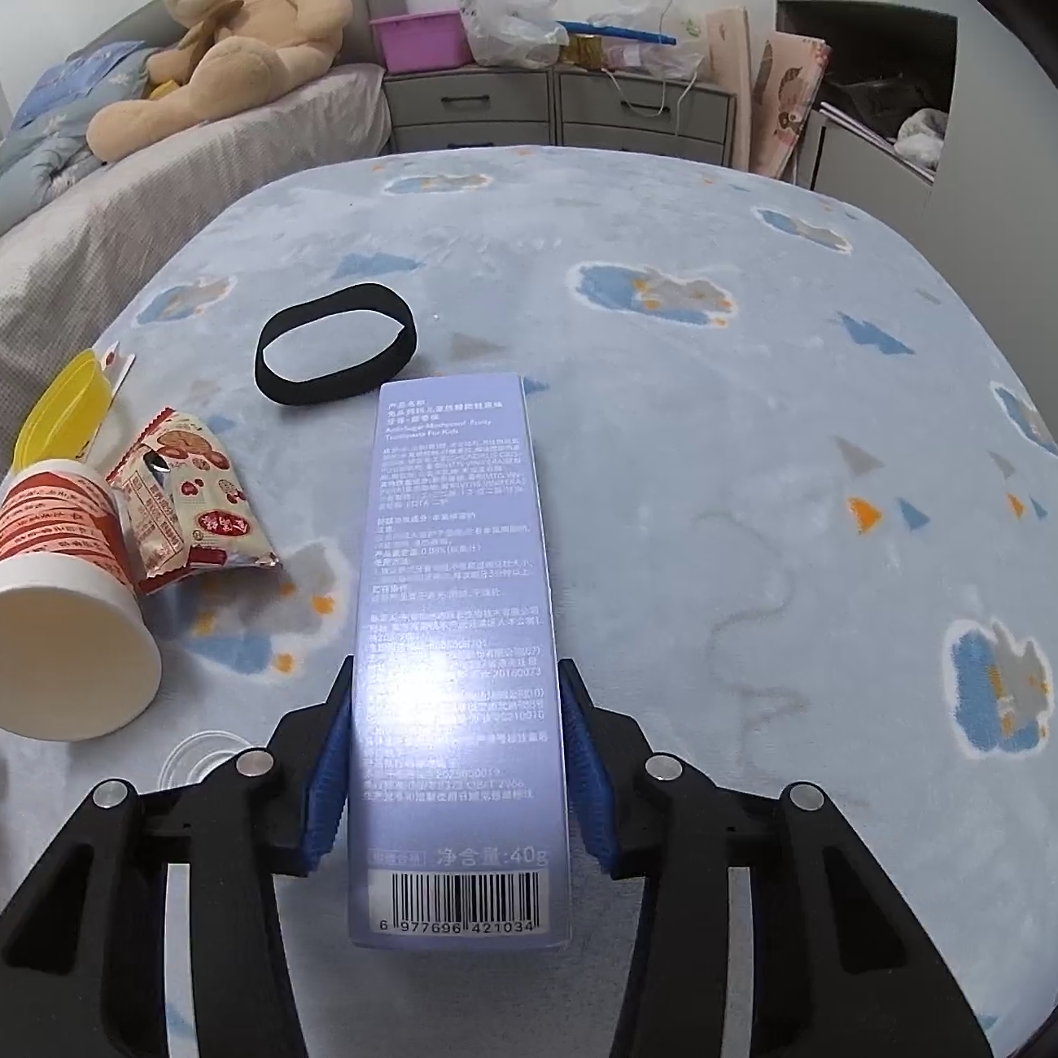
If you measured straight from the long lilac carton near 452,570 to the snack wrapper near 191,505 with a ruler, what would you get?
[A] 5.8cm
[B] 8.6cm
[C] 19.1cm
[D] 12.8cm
[B] 8.6cm
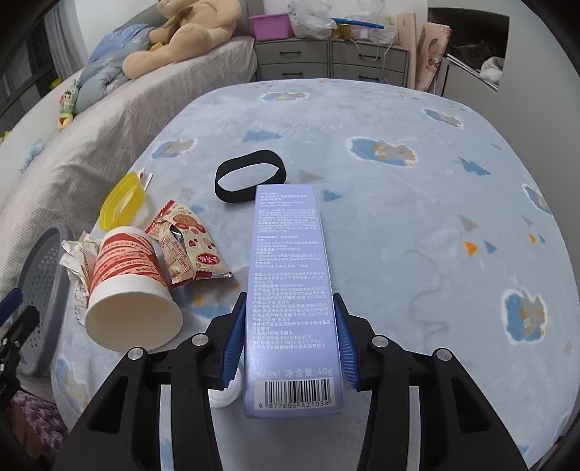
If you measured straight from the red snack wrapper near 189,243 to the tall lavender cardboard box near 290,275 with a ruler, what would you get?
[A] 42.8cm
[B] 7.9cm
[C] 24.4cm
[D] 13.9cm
[B] 7.9cm
